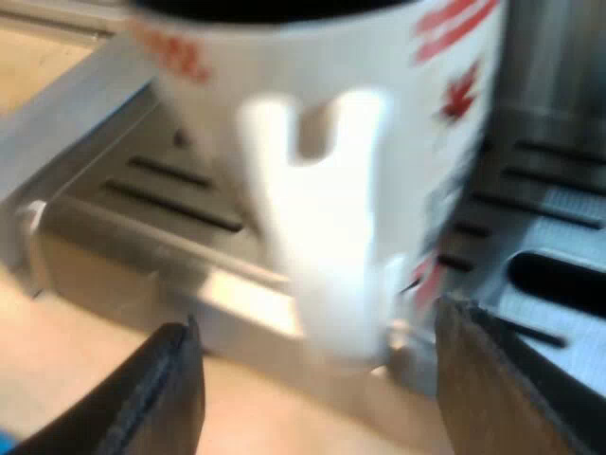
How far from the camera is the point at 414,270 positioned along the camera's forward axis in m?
0.18

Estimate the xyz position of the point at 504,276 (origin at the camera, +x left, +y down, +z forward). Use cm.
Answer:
(-5.9, 1.2, 17.9)

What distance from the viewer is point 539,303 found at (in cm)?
17.0

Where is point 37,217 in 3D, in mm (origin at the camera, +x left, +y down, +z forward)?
(107, -8, 228)

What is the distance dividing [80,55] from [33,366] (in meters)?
0.26

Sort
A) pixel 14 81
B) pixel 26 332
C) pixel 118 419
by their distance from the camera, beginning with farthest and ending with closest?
pixel 14 81
pixel 26 332
pixel 118 419

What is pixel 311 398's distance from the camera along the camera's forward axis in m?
0.21

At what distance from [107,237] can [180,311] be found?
0.137ft

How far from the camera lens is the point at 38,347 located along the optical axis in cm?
25.4

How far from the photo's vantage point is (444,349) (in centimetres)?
13.7

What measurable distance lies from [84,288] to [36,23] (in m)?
0.31

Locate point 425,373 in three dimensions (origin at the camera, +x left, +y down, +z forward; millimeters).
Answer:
(-32, 39, 165)

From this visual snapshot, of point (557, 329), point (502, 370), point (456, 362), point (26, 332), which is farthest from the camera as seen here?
point (26, 332)

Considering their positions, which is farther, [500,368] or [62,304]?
[62,304]

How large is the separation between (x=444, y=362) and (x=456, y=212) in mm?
76

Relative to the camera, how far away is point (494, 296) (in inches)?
6.85

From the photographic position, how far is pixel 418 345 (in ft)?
0.55

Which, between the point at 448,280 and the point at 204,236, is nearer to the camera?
the point at 448,280

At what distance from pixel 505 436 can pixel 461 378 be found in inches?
0.89

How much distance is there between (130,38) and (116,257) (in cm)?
16.9

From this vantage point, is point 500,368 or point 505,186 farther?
point 505,186

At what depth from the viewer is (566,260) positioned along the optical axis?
180 mm

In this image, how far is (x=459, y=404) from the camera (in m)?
0.13
